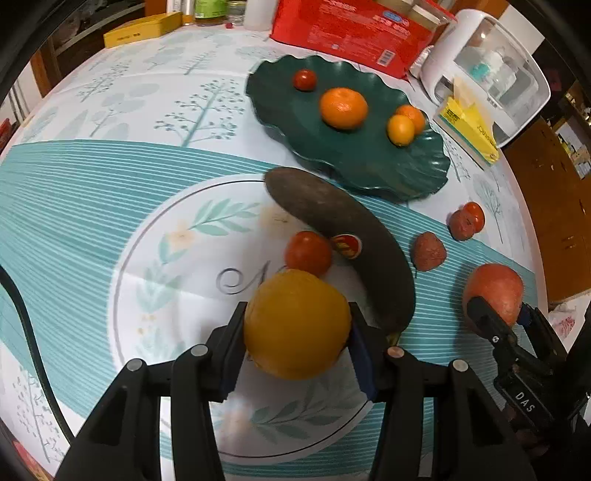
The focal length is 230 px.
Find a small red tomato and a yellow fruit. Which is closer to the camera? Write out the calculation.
Small red tomato: at (308, 252), depth ≈ 12.9 cm
Yellow fruit: at (296, 318), depth ≈ 8.5 cm
Depths: 8.5 < 12.9
Answer: yellow fruit
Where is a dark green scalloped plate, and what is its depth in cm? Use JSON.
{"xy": [364, 161], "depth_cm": 19.2}
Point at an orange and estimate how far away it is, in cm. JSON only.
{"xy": [343, 107], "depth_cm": 17.0}
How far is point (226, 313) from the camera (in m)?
0.128
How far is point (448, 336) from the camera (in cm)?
15.7
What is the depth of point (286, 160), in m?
0.178
